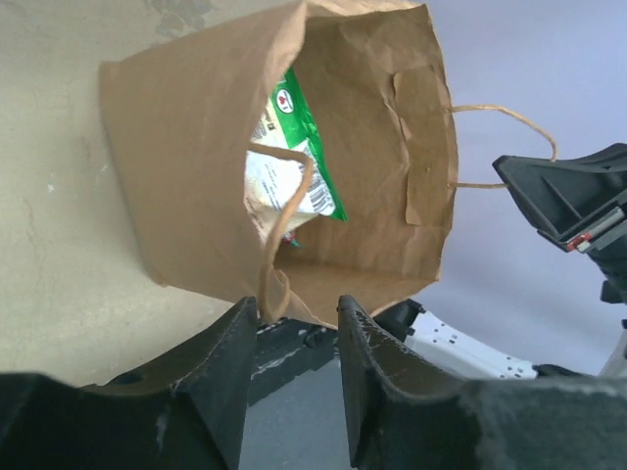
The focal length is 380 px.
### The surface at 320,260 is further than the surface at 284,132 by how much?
12.9 centimeters

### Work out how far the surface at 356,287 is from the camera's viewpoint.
36.2 centimeters

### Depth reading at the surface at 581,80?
66.7 centimeters

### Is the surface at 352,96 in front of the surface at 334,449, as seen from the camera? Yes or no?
Yes

